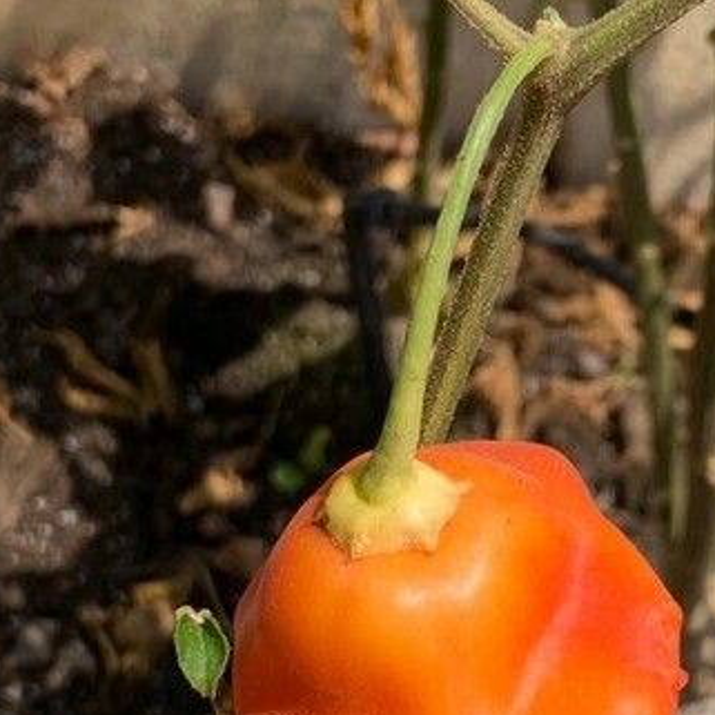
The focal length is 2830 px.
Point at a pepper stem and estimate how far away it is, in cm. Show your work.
Pixel: (404, 424)
Edges: (368, 553), (542, 18)
Span in the image = sqrt((542 - 368)^2 + (553 - 18)^2) = 563 px
Real span: about 5.9 cm
Depth = focal length * real span / span in the image = 2830 * 5.9 / 563 = 29.7 cm
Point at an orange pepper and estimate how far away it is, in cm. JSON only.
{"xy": [448, 667], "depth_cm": 30.2}
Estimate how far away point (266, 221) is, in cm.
66.0
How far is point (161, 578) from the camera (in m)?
0.61
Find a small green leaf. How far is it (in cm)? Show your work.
Pixel: (201, 649)
Edges: (190, 606), (212, 698)
Span in the image = sqrt((212 - 190)^2 + (698 - 606)^2) = 95 px
Real span: about 1.1 cm
Depth = focal length * real span / span in the image = 2830 * 1.1 / 95 = 32.8 cm
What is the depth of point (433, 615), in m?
0.30
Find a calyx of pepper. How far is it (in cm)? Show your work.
Pixel: (390, 508)
Edges: (319, 520), (468, 488)
Span in the image = sqrt((468 - 319)^2 + (520 - 488)^2) = 152 px
Real span: about 1.6 cm
Depth = focal length * real span / span in the image = 2830 * 1.6 / 152 = 29.8 cm
